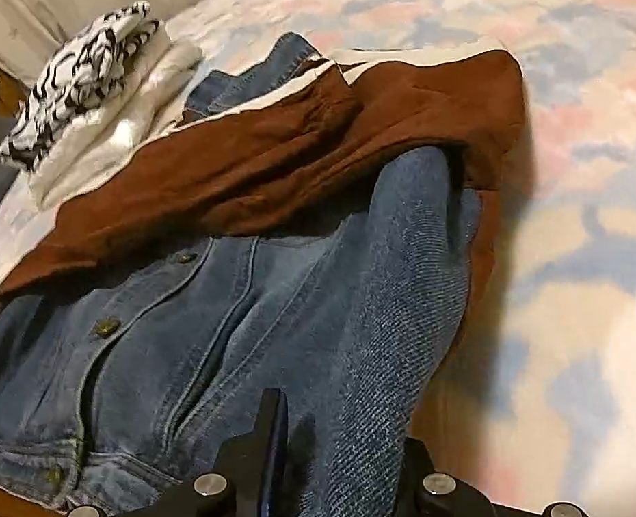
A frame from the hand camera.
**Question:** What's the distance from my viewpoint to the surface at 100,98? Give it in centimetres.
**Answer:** 61.7 cm.

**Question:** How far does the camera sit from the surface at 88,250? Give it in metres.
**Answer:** 0.315 m.

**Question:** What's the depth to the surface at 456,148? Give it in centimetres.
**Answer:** 20.3 cm.

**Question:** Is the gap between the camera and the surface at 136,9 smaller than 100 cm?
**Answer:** Yes.

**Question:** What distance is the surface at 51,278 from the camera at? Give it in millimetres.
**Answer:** 325 mm.

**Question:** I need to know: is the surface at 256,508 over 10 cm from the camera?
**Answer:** No.

